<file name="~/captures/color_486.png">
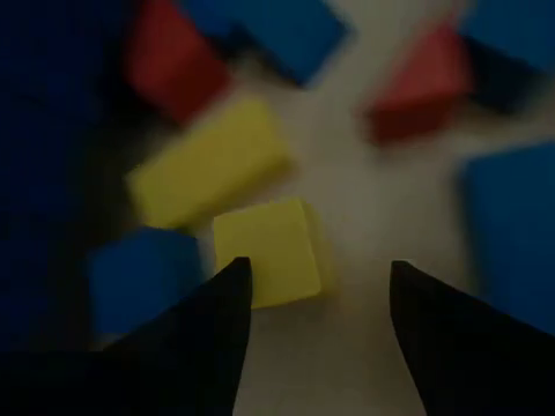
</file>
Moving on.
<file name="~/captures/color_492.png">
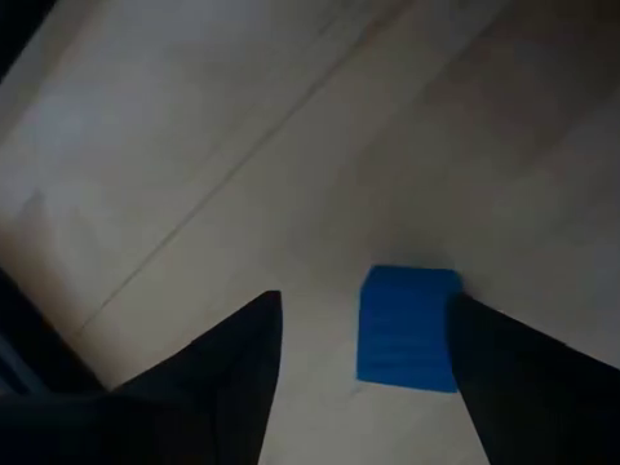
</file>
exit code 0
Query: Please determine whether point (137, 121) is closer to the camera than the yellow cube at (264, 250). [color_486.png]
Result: no
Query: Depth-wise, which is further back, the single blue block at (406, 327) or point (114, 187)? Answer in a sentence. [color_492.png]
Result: The farther one is point (114, 187).
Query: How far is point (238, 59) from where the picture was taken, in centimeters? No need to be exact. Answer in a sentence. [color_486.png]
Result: The camera is 15 cm from point (238, 59).
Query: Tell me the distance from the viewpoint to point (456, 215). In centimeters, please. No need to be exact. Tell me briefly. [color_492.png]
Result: 13 cm.
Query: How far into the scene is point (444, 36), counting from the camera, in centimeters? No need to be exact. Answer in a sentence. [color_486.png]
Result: I'd estimate 10 cm.
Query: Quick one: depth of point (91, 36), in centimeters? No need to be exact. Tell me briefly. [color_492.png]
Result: Maybe 16 cm.
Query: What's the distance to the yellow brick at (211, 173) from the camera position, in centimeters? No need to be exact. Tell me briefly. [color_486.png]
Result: Depth: 13 cm.
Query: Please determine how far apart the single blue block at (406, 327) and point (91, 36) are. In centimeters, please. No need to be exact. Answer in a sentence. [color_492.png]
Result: I'd say 15 cm.
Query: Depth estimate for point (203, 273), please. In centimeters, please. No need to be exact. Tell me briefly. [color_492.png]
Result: About 16 cm.
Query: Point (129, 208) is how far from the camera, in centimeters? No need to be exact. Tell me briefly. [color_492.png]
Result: About 16 cm.
